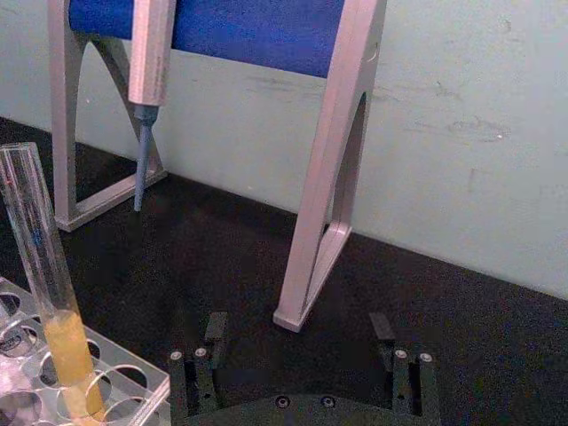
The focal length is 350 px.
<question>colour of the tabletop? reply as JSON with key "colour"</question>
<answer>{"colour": "black"}</answer>
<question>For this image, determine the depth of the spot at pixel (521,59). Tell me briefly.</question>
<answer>The spot at pixel (521,59) sits about 297 mm away.</answer>
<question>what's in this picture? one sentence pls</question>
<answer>A gripper's view of a black bench with a pipette hanging on a grey and blue stand, and a clear rack on the left holding a tube of yellow-orange liquid.</answer>
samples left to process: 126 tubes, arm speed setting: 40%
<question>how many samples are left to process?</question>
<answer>126 tubes</answer>
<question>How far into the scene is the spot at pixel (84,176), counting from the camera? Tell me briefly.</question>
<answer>499 mm.</answer>
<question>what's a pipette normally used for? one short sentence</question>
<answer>It's used to measure and transfer small volumes of liquid.</answer>
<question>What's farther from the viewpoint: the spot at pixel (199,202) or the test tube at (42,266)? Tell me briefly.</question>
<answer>The spot at pixel (199,202), it's more distant.</answer>
